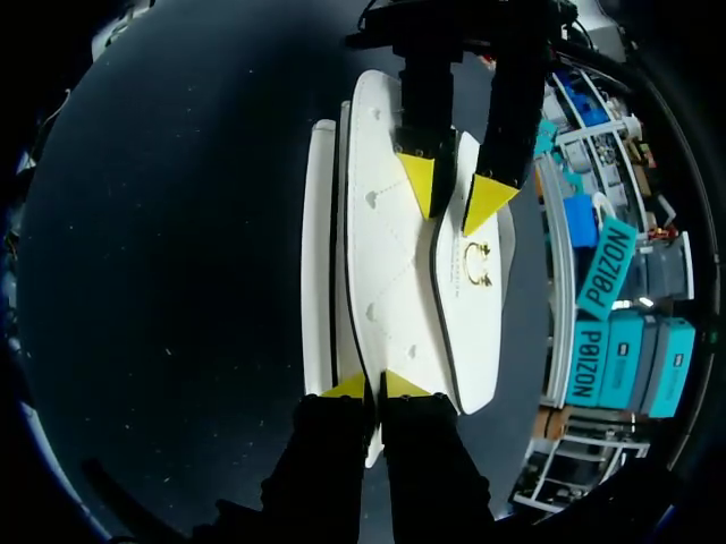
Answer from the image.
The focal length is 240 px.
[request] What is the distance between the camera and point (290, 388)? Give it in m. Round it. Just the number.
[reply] 0.12
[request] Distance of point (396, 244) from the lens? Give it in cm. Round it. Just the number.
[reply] 11
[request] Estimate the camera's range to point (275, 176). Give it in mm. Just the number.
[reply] 119
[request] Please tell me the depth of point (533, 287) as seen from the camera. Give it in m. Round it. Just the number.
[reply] 0.32
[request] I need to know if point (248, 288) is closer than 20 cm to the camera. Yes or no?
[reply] yes
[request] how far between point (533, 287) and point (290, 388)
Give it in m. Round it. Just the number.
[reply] 0.36
